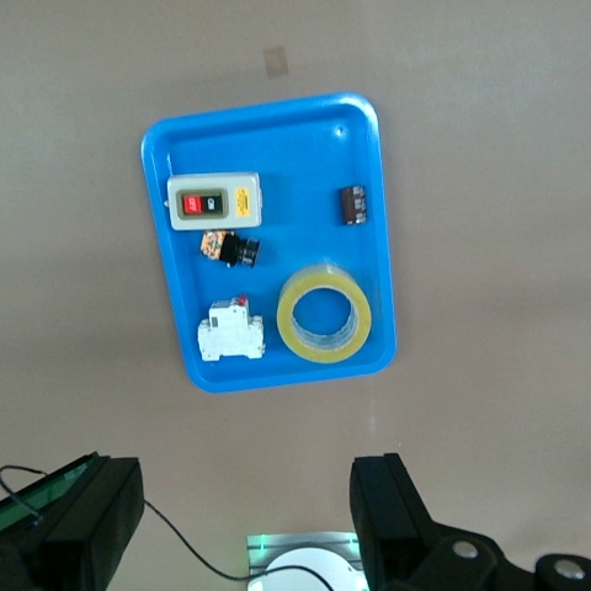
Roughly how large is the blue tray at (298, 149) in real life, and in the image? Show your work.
Real size ≈ 33.4 cm
Edges: (255, 106), (291, 384)
Size in the image = √((291 - 255)² + (384 - 106)²) = 280 px
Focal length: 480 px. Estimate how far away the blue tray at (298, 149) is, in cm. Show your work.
Depth = focal length · real size / size in the image = 480 · 33.4 / 280 = 57.3 cm
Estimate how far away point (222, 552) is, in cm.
71.9
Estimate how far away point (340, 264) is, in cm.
59.2
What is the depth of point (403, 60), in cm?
52.4
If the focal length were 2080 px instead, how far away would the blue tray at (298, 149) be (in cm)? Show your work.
Depth = focal length · real size / size in the image = 2080 · 33.4 / 280 = 248.1 cm
